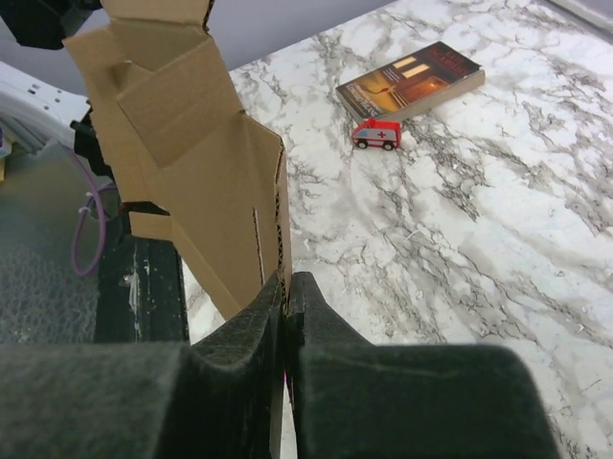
Prompt: Along the gripper's pointing direction, would the small red toy car lie beyond a 200 mm advance? Yes or no?
Response: Yes

Prompt: Which way, and how far, should the hand shift sideways to be centered on the small red toy car?
Response: Right 106 mm

